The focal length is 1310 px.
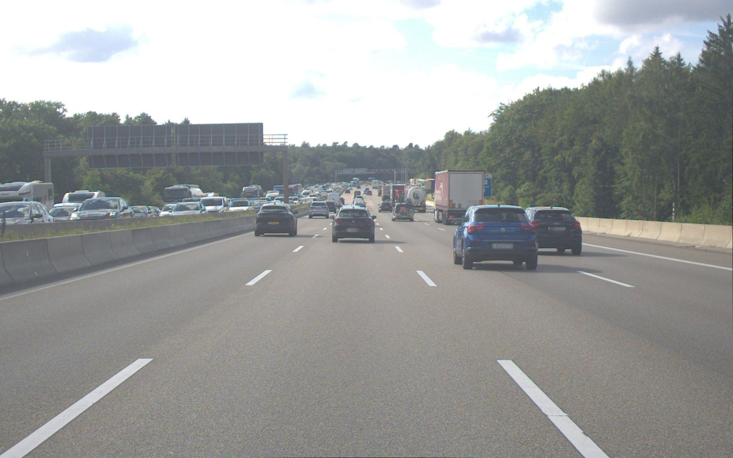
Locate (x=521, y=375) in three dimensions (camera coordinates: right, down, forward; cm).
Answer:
(143, 136, 1187)

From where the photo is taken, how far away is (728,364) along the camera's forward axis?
12.7m

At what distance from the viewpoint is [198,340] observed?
48.6ft

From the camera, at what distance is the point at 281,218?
60586mm

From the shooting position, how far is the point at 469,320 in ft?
57.1

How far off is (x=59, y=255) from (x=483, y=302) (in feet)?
35.2

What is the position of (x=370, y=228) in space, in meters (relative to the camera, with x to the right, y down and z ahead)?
(0.26, 0.15, 51.36)

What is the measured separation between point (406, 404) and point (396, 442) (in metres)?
1.50

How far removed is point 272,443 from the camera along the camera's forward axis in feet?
27.6

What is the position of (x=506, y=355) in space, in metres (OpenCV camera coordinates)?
(1.46, 1.33, 13.44)

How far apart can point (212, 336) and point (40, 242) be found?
11.8 meters

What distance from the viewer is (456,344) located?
570 inches

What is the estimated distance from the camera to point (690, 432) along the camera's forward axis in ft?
29.2

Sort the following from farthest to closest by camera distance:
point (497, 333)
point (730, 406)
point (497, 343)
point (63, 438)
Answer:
point (497, 333), point (497, 343), point (730, 406), point (63, 438)

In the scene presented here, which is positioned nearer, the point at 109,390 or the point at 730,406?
the point at 730,406

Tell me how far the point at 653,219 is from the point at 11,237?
39.7m

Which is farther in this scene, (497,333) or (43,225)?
(43,225)

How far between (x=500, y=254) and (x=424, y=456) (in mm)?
21850

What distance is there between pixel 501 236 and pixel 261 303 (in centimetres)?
1038

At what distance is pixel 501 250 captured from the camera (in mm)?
29503

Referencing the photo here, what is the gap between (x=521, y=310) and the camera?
749 inches

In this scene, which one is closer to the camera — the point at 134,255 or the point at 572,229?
the point at 134,255

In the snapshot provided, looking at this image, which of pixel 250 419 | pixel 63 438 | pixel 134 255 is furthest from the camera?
pixel 134 255
